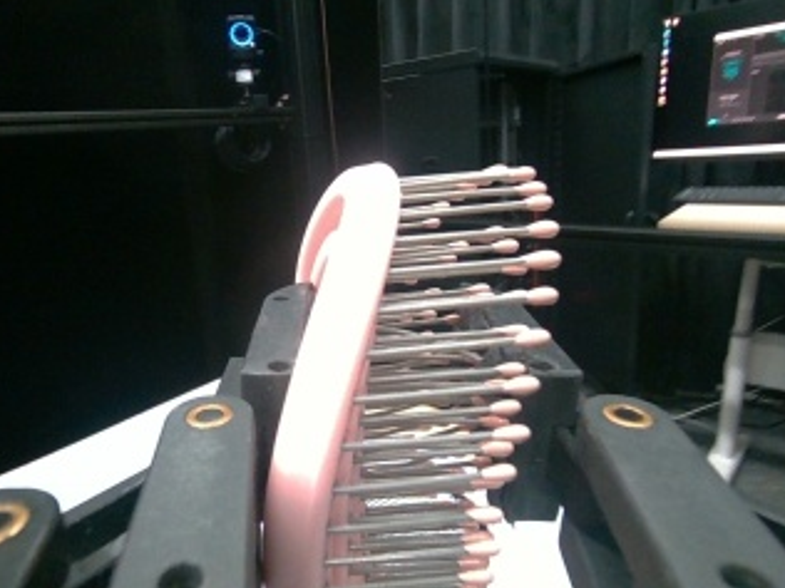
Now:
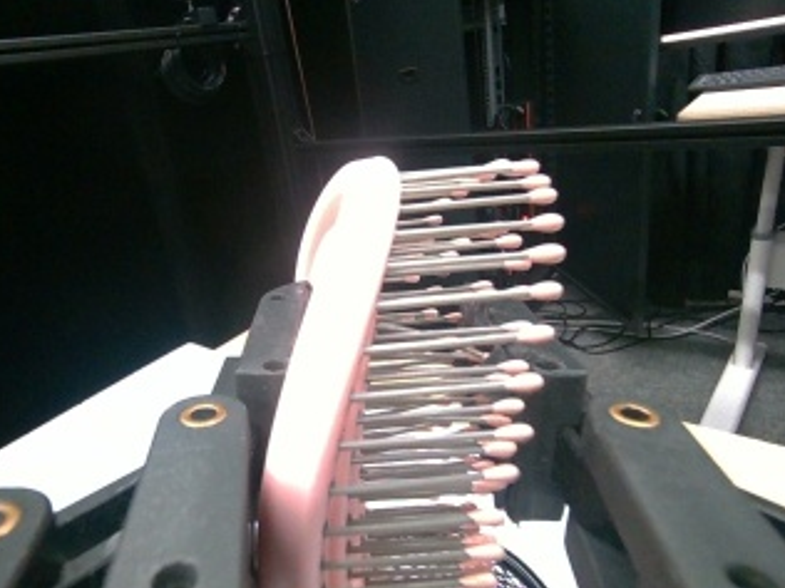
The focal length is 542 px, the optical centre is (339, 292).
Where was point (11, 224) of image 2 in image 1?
[72, 262]
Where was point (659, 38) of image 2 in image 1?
[650, 151]
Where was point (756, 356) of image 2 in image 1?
[738, 447]
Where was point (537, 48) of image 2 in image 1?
[547, 148]
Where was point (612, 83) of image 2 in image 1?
[610, 186]
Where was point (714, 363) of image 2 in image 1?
[698, 451]
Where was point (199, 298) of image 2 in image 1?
[223, 344]
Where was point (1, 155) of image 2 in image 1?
[74, 203]
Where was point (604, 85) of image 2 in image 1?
[604, 187]
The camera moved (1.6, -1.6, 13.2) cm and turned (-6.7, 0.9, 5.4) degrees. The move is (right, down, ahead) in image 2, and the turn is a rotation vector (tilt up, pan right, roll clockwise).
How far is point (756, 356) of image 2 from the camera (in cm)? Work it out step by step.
Match in image 1: (738, 447)
Lens distortion: small
With the camera's turn undone = (738, 447) rotated by (6.7, -0.9, -5.4) degrees = (726, 343)
Parallax in x = 726 - 756 = -30 px
Pixels from centre = 726 - 339 = 387 px
Depth = (focal length * move right - pixels from centre * move ahead) / parallax = (542 * 1.6 - 387 * 13.2) / (-30) = (867.2 - 5108.4) / (-30) = -4241.2 / (-30) = 141.4 cm
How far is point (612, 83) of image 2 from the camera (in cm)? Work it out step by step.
Match in image 1: (610, 186)
Lens distortion: small
With the camera's turn undone = (610, 186) rotated by (6.7, -0.9, -5.4) degrees = (594, 94)
Parallax in x = 594 - 612 = -18 px
Pixels from centre = 594 - 339 = 255 px
Depth = (focal length * move right - pixels from centre * move ahead) / parallax = (542 * 1.6 - 255 * 13.2) / (-18) = (867.2 - 3366) / (-18) = -2498.8 / (-18) = 138.8 cm
